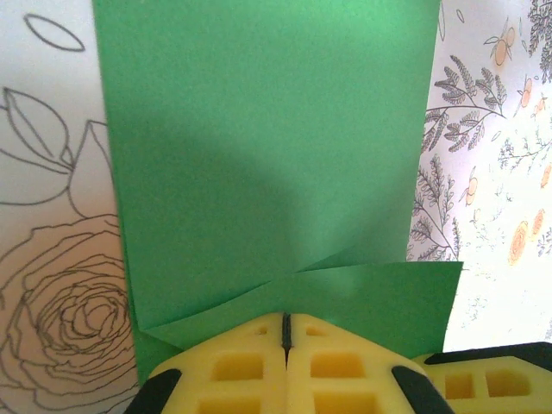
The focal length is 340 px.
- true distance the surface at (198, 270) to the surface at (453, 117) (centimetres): 12
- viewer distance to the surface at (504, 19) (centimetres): 14
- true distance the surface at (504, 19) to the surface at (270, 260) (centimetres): 15
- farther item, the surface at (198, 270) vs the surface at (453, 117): surface at (453, 117)
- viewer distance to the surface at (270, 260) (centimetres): 9
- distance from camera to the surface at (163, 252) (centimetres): 7
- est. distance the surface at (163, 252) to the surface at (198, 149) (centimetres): 2
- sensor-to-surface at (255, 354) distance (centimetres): 7
